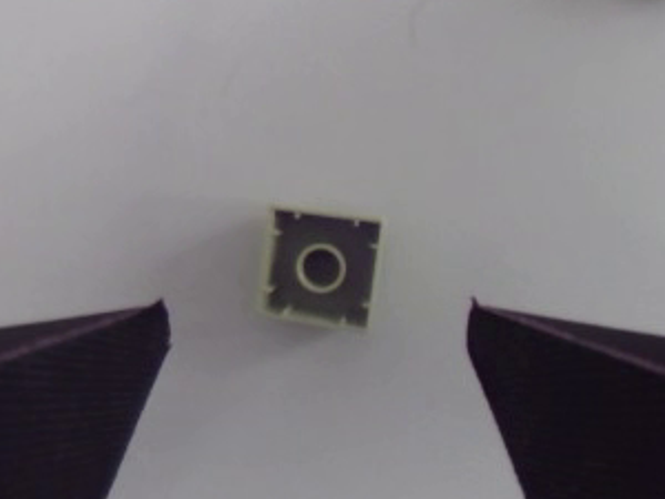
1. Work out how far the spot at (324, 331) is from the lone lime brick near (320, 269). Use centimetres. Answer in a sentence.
The Euclidean distance from the spot at (324, 331) to the lone lime brick near (320, 269) measures 3.0 centimetres.
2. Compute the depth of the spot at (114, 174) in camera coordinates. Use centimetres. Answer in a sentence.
As far as I can tell, the spot at (114, 174) is 16.2 centimetres from the camera.
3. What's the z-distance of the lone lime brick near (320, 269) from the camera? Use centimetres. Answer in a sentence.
The camera's distance to the lone lime brick near (320, 269) comes out to 13.7 centimetres.
